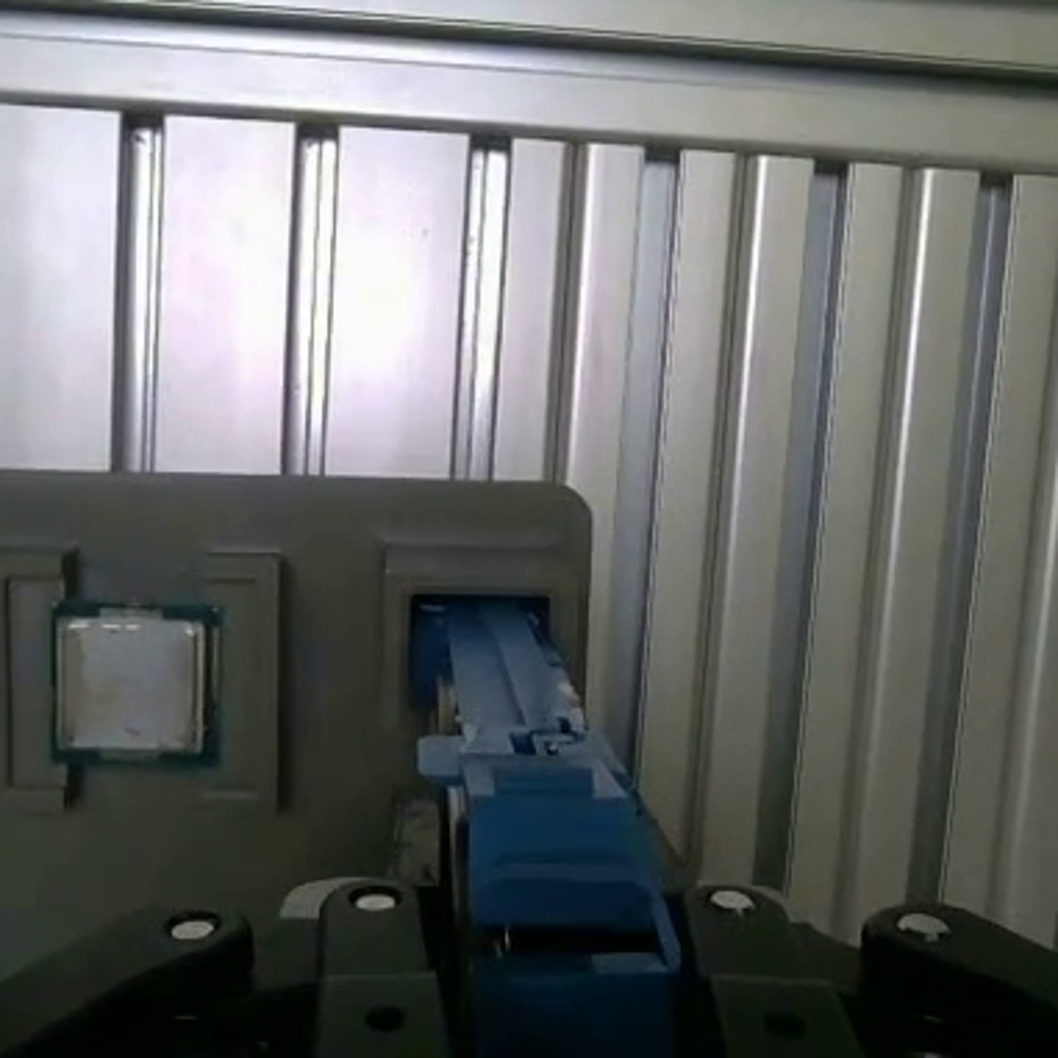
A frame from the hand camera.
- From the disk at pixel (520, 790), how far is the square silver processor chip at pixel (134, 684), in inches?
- roughly 5 in
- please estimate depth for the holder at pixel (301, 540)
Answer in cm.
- roughly 25 cm
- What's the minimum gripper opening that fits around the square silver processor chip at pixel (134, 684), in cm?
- roughly 4 cm
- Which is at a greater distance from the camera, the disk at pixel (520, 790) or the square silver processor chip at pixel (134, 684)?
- the square silver processor chip
